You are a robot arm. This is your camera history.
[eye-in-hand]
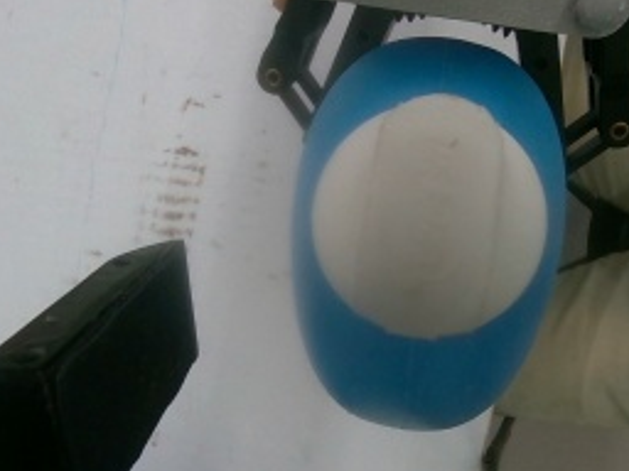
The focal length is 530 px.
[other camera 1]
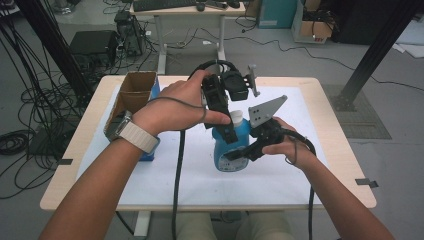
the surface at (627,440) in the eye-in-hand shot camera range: 898 mm
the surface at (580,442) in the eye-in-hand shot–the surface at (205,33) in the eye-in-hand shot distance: 921 mm
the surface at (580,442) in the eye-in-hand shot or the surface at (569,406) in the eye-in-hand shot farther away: the surface at (580,442) in the eye-in-hand shot
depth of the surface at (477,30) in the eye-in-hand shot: 344 mm
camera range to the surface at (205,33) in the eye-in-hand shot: 374 mm
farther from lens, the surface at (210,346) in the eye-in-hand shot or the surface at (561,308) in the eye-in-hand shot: the surface at (561,308) in the eye-in-hand shot
